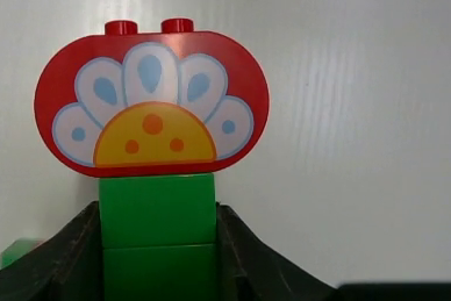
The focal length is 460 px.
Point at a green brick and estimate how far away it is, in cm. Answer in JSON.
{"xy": [151, 210], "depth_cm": 13.1}
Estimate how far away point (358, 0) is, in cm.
23.3
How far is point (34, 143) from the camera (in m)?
0.218
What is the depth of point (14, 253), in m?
0.196
